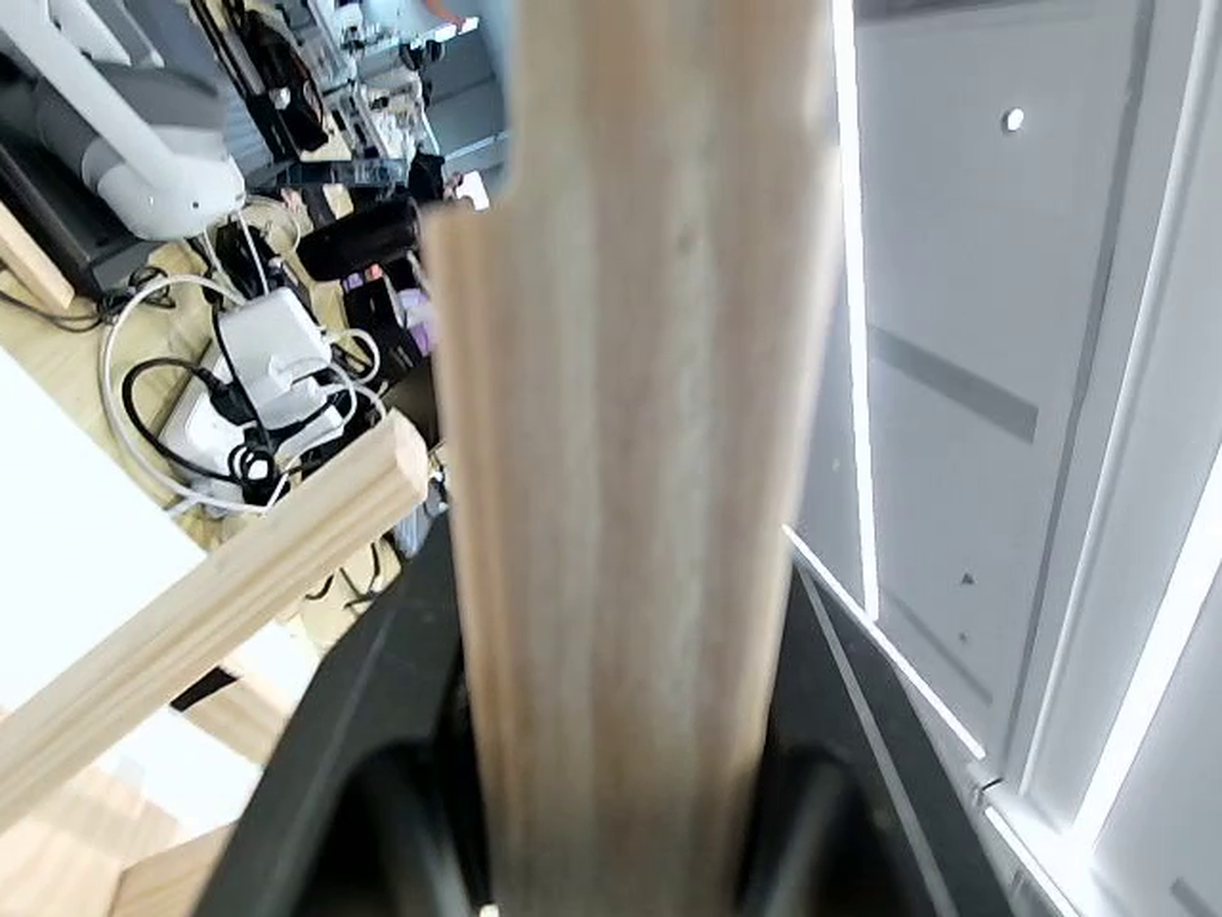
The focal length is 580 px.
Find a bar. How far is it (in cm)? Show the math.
Position in the image: (631, 480)
Edge pixels: (451, 458), (802, 458)
Apparent size = 802 - 451 = 351 px
Physical size: about 3.3 cm
Distance from the camera = focal length * physical size / apparent size = 580 * 3.3 / 351 = 5.5 cm
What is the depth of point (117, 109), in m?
0.38
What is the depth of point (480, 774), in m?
0.06
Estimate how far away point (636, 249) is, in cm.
4.7
